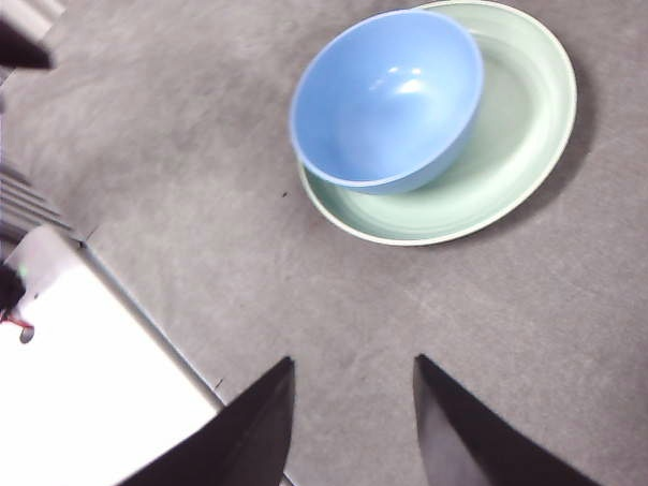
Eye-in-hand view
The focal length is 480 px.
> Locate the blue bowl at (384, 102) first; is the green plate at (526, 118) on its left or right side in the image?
right
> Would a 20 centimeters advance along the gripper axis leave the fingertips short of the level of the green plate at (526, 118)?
yes
